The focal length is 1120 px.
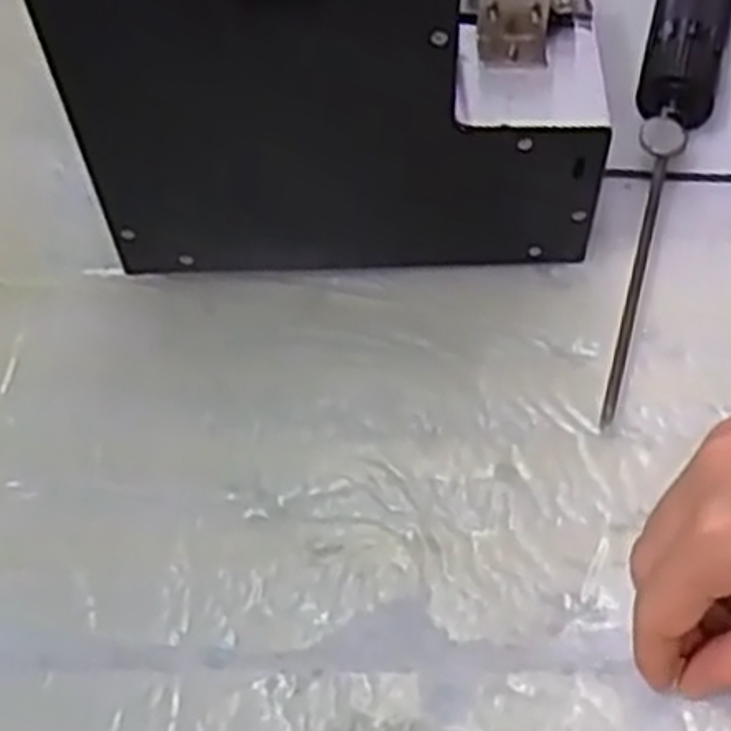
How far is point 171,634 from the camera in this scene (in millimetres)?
382

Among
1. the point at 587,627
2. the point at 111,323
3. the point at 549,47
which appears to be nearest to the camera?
the point at 587,627

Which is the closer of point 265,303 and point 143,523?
point 143,523

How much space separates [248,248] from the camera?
1.453ft

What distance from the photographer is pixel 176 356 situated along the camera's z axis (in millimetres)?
440

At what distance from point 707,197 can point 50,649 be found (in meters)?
0.310

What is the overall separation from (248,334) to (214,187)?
59 mm

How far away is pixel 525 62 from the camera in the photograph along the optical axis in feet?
1.341

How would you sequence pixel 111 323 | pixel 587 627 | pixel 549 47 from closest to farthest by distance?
pixel 587 627 < pixel 549 47 < pixel 111 323

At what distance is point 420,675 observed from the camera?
1.203 feet

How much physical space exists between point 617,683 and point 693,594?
6.8 cm

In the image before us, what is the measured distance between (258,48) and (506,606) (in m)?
0.197

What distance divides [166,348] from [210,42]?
0.126 m

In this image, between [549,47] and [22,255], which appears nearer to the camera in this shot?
[549,47]

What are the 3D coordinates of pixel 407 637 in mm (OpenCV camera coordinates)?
(14, 93, 375)

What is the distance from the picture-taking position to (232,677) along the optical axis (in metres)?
0.372

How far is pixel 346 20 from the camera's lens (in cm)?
35.4

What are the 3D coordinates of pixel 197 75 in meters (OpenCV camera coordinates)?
(-0.051, -0.089, 0.373)

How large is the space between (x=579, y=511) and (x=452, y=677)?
0.076 m

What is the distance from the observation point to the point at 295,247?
44.1 centimetres

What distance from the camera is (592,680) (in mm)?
361

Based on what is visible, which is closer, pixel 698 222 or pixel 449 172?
pixel 449 172

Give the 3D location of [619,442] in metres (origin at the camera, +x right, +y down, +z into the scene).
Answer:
(0.095, 0.029, 0.409)
